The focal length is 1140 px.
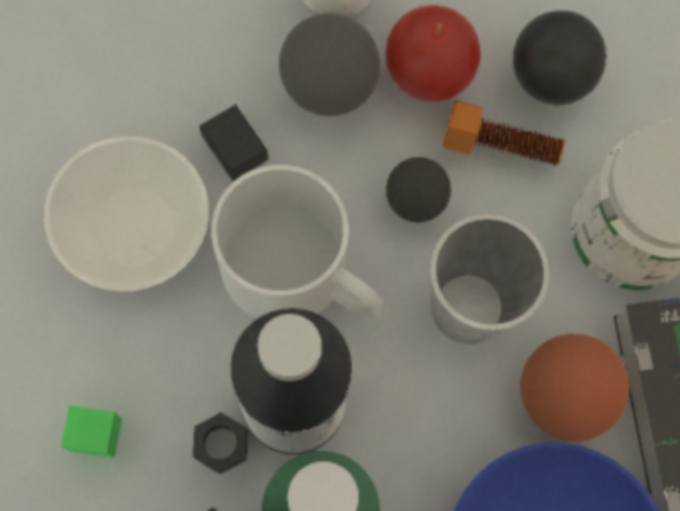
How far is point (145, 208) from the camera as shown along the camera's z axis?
75.3 centimetres

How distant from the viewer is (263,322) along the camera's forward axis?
1.933 feet

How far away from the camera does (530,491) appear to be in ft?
2.315

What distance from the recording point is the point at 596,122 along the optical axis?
2.570 ft

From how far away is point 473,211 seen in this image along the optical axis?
763 millimetres

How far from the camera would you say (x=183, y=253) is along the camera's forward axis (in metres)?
0.732

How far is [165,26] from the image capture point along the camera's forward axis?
79.4 cm

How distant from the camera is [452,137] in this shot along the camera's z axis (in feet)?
2.463

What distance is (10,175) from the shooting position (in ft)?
2.497

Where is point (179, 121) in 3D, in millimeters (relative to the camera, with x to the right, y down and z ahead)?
(-107, -90, 775)

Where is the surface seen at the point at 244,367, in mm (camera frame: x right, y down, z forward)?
(-48, 57, 579)
